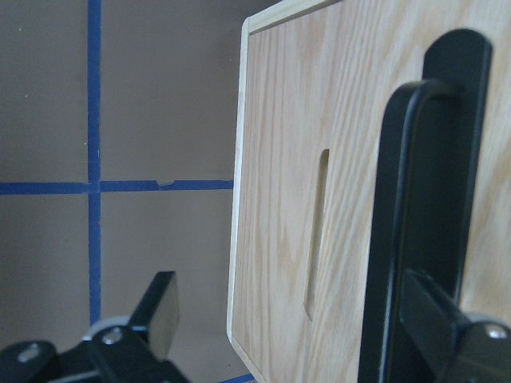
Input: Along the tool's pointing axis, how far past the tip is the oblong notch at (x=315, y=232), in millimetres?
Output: 91 millimetres.
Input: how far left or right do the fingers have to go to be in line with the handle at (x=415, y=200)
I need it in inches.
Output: Looks like 1.8 inches to the right.
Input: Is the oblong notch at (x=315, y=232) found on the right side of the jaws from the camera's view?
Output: yes
